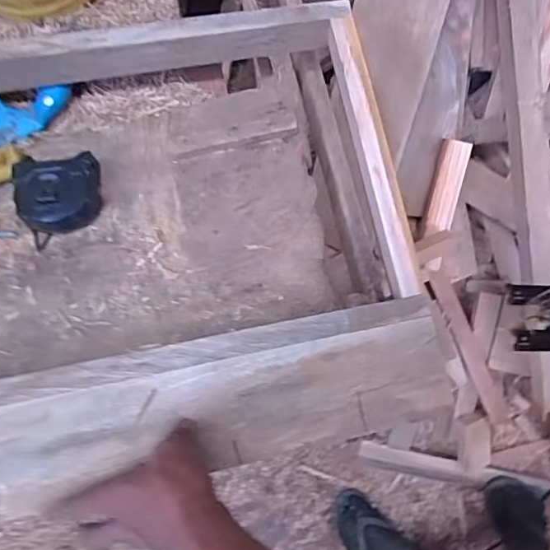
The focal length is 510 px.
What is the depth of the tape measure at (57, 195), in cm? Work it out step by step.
Edge pixels: (40, 160), (40, 251)
True span: about 10.0 cm
Span in pixels = 251 - 160 = 91 px
Distance from the camera = focal length * true span / span in pixels = 510 * 10.0 / 91 = 56.0 cm
